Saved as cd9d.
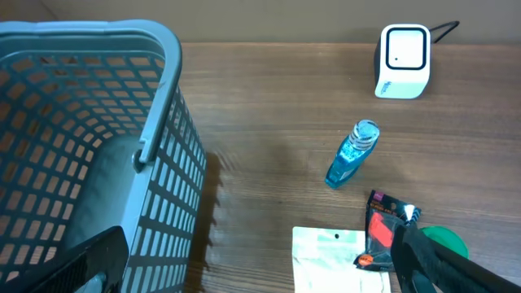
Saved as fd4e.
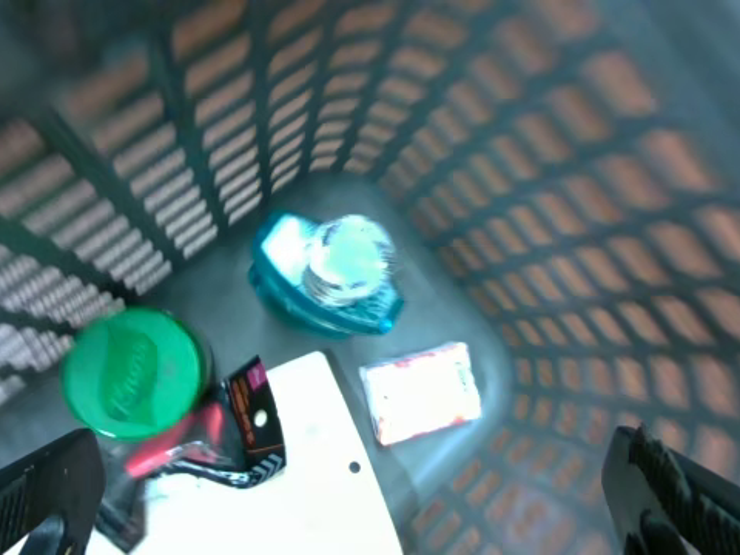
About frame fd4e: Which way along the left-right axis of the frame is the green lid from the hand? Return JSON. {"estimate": "left"}
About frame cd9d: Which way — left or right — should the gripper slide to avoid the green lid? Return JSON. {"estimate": "left"}
